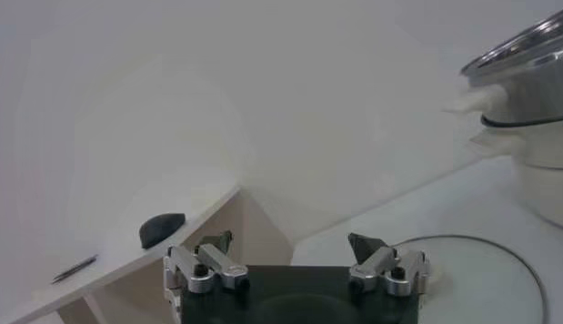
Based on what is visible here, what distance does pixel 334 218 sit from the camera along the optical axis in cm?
75.0

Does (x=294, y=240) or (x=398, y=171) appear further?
(x=294, y=240)

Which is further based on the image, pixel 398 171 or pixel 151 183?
pixel 151 183

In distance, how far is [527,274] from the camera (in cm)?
32.9

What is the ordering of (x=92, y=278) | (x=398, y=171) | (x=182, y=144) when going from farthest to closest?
(x=182, y=144), (x=398, y=171), (x=92, y=278)

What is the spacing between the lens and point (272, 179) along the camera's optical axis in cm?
74.8

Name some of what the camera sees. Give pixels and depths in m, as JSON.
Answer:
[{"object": "steamer", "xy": [532, 96], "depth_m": 0.302}]

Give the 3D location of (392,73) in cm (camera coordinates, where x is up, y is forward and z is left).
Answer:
(18.6, 63.0, -23.4)

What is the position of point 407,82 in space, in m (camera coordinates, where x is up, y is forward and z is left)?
(0.167, 0.630, -0.266)

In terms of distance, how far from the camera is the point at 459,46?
59.6cm

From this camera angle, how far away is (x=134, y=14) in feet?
2.238

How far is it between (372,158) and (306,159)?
0.151 meters

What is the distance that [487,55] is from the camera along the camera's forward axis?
439 millimetres

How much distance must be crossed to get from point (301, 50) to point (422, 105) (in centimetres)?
28.4

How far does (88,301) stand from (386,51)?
1156 mm

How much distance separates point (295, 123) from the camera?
69.6 centimetres

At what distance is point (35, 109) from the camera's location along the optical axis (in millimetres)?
805

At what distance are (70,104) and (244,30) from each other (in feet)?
1.680
